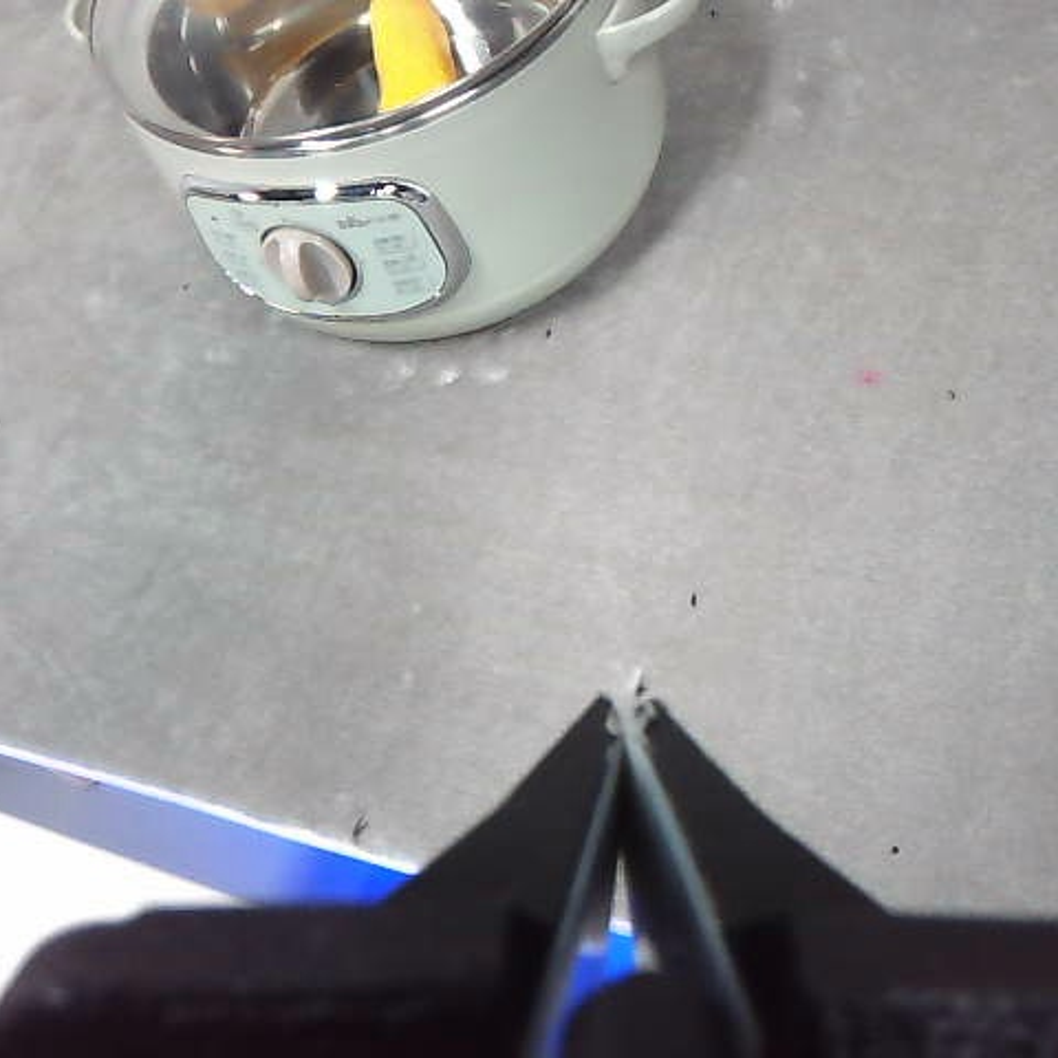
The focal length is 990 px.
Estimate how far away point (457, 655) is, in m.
0.421
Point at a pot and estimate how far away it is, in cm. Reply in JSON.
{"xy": [389, 188], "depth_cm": 39.1}
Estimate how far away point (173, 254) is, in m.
0.560
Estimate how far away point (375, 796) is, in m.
0.398
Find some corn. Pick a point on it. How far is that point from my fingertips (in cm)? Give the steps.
Where the fingertips would meet: pixel (634, 717), depth ≈ 13.4 cm
Corn: pixel (415, 38), depth ≈ 48.8 cm
Forward = object depth - fingertip depth = 48.8 - 13.4 = 35.4 cm
Right of the fingertips ≈ -10.7 cm
Down from the fingertips ≈ -26.4 cm
Distance = √(forward² + right² + down²) = √(35.4² + (-10.7)² + (-26.4)²) = 45.4 cm
